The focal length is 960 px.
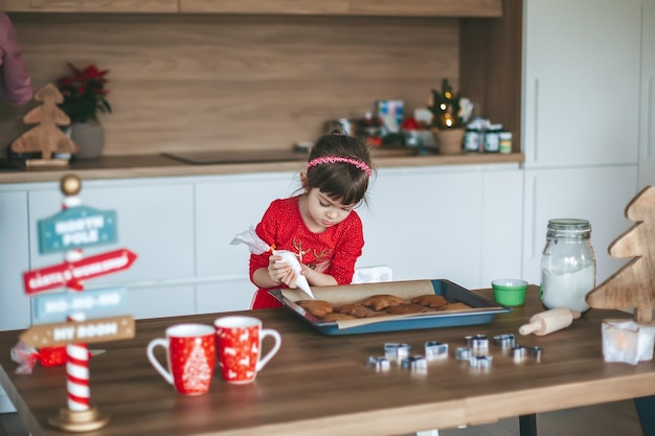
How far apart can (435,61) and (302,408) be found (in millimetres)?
3305

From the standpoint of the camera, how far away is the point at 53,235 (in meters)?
1.27

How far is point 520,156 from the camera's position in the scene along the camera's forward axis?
13.1 feet

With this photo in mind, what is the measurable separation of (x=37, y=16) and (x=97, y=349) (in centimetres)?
249

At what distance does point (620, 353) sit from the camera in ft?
5.37

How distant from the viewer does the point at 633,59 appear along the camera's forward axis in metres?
4.15

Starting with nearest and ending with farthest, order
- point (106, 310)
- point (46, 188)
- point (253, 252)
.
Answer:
point (106, 310)
point (253, 252)
point (46, 188)

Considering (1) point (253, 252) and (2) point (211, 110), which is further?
(2) point (211, 110)

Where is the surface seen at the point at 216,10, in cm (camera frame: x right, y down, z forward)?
(-43, -79, 370)

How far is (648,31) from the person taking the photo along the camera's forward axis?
4.16 m

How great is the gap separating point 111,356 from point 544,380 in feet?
2.40

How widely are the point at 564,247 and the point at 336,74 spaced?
2.50 metres

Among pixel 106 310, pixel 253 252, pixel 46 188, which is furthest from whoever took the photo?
pixel 46 188

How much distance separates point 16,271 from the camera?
11.1ft

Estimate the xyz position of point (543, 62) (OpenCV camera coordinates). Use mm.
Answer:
(894, -645, 3992)

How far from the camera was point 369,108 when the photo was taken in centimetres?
441

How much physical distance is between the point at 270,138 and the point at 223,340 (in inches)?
112

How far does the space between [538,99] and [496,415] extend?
2733 mm

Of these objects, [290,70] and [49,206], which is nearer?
[49,206]

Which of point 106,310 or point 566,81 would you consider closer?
point 106,310

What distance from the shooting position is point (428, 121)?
4375 mm

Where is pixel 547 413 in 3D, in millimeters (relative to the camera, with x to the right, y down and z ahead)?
(759, 674, 3324)

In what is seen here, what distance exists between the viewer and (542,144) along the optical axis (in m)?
4.04
